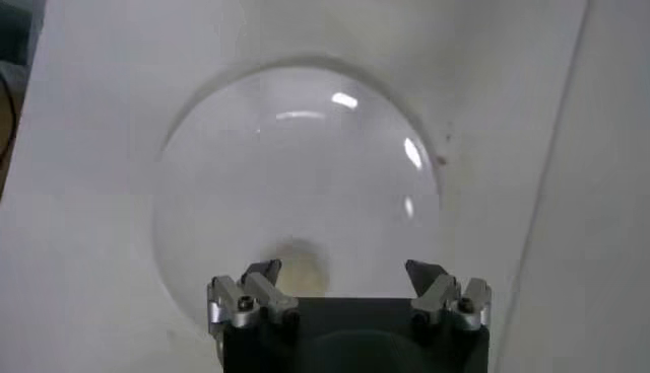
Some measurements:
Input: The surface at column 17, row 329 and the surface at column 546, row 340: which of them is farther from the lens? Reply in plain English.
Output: In terms of distance to the camera, between the surface at column 17, row 329 and the surface at column 546, row 340 the larger belongs to the surface at column 546, row 340.
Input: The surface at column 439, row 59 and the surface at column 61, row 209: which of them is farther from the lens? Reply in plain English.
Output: In terms of distance to the camera, between the surface at column 439, row 59 and the surface at column 61, row 209 the larger belongs to the surface at column 439, row 59.
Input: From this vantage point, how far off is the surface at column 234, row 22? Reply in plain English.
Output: The photo places the surface at column 234, row 22 at a depth of 35 centimeters.
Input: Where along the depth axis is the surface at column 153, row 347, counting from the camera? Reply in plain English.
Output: In camera coordinates, the surface at column 153, row 347 has a depth of 36 centimeters.
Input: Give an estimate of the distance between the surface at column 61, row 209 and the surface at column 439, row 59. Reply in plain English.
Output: Between the surface at column 61, row 209 and the surface at column 439, row 59, the distance is 44 centimeters.
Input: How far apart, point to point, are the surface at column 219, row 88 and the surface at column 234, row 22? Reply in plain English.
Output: Measured point to point, the surface at column 219, row 88 and the surface at column 234, row 22 are 8 centimeters apart.
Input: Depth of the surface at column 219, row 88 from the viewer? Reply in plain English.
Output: Relative to the camera, the surface at column 219, row 88 sits at a depth of 33 centimeters.
